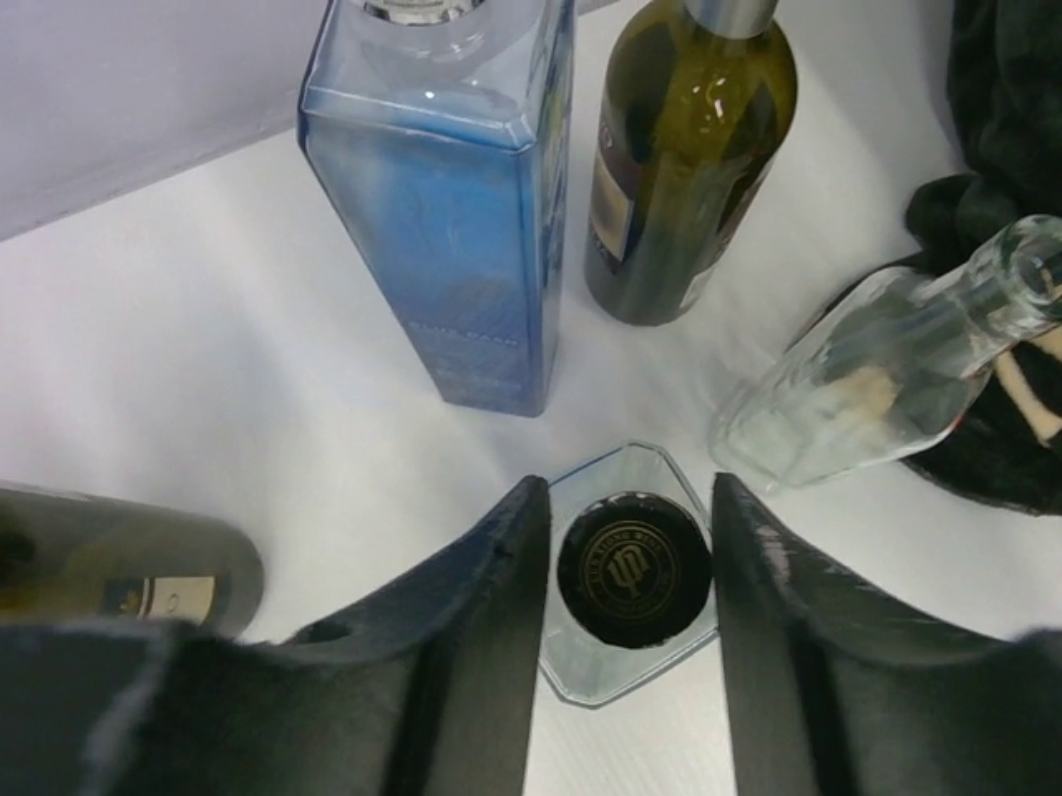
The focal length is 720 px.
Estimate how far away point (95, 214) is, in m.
0.412
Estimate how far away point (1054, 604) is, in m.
0.428
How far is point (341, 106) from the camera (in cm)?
15.1
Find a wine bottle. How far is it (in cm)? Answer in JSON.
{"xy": [702, 78], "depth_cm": 24.1}
